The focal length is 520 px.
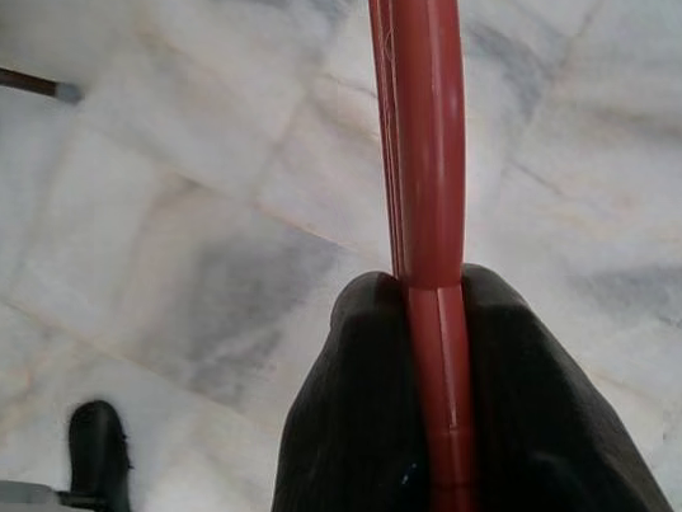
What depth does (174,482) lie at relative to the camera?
0.64m

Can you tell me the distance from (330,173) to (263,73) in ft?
0.56

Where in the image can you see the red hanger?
[422,134]

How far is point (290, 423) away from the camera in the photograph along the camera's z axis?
0.07 m

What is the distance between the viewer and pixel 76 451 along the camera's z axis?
1.910ft

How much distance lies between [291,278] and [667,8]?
648 mm

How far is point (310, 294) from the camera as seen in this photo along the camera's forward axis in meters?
0.67

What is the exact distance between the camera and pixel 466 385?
0.218 feet

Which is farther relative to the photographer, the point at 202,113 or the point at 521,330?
the point at 202,113

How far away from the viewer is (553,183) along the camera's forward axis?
0.69m

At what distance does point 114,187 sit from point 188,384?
283 millimetres

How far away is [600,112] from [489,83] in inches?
6.18

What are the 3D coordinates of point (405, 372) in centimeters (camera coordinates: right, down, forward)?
(0.8, 1.5, 6.4)

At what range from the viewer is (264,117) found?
702 millimetres

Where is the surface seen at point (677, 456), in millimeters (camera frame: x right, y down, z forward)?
(432, 258, 660)

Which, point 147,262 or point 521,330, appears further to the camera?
point 147,262

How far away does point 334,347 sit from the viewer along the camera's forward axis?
0.231 feet

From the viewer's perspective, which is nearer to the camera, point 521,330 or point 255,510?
point 521,330
